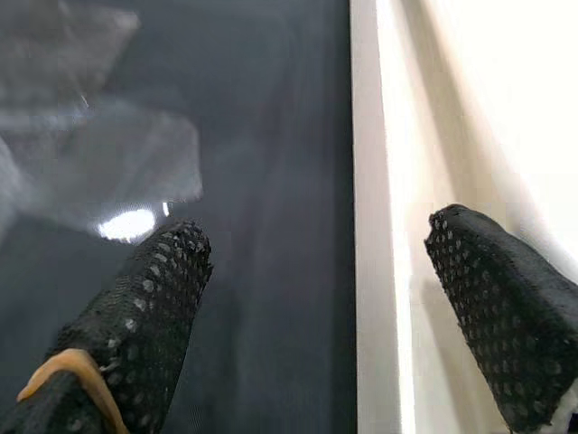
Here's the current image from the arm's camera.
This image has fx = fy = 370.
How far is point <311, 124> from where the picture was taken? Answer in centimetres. Roughly 20.3 cm.
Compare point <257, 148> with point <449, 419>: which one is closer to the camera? Point <449, 419>.
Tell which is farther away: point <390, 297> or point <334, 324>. Point <334, 324>.
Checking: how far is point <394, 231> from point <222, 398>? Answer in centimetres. Roughly 7.7 cm.
